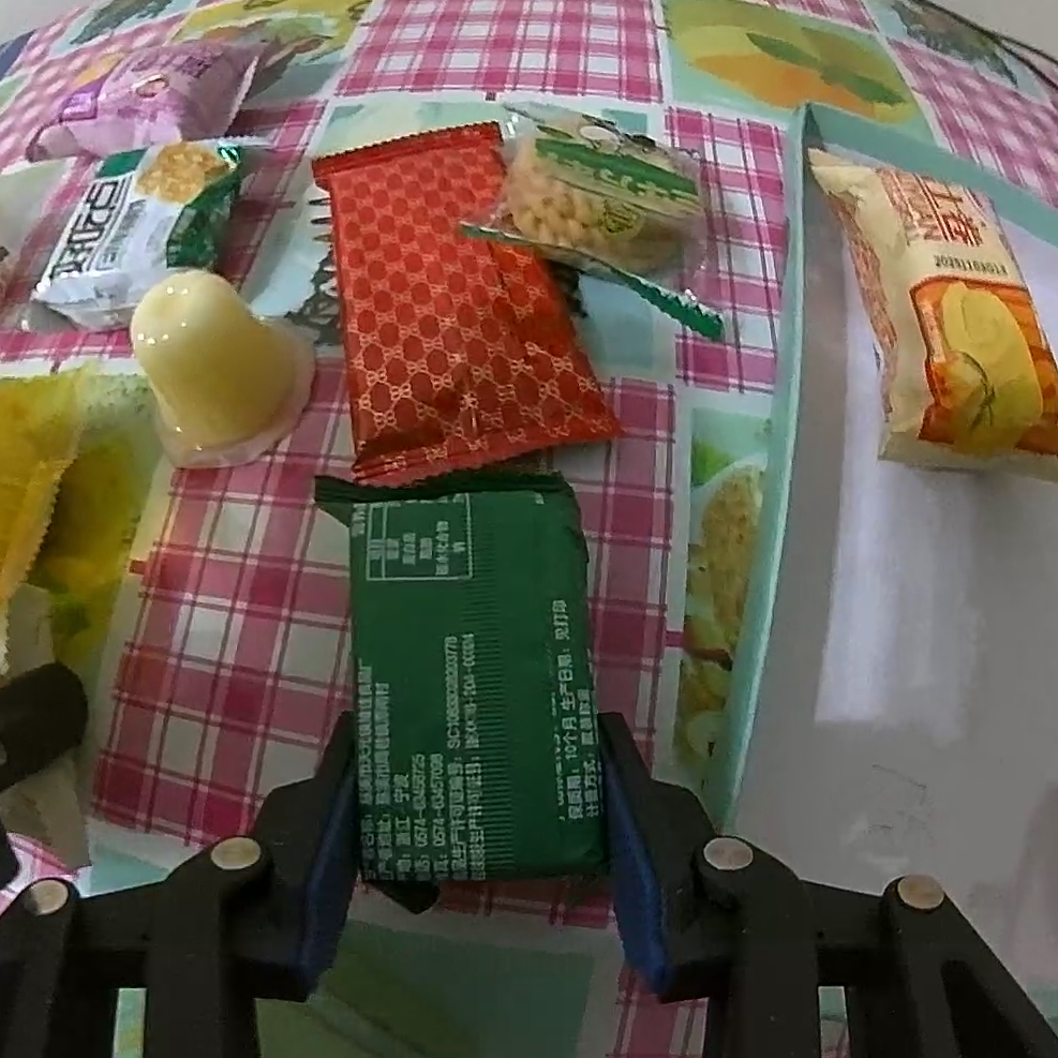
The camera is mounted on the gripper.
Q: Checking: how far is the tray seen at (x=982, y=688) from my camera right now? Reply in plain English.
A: The range from the camera to the tray seen at (x=982, y=688) is 11.9 centimetres.
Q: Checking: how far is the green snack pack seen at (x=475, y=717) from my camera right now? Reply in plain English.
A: The range from the camera to the green snack pack seen at (x=475, y=717) is 10.2 centimetres.
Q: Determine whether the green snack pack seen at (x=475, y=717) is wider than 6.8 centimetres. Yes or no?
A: no
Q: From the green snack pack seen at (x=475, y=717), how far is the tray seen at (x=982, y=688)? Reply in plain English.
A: Measured in 3D, the distance from the green snack pack seen at (x=475, y=717) to the tray seen at (x=982, y=688) is 12.0 centimetres.
